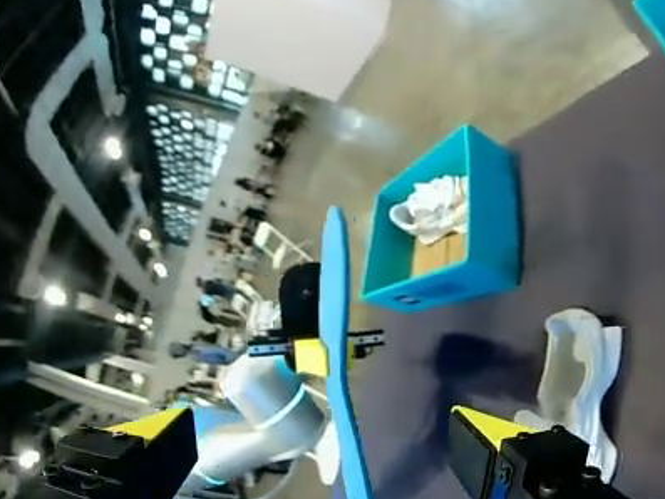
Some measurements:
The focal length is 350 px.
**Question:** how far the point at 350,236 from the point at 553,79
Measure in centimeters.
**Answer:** 254.5 centimeters

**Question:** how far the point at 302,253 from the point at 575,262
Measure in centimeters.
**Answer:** 432.3 centimeters

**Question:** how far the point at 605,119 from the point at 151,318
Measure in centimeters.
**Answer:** 833.2 centimeters

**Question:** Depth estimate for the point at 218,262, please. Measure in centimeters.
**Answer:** 741.5 centimeters

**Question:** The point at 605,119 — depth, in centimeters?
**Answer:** 44.9 centimeters

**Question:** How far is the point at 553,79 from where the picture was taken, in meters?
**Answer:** 1.531 meters

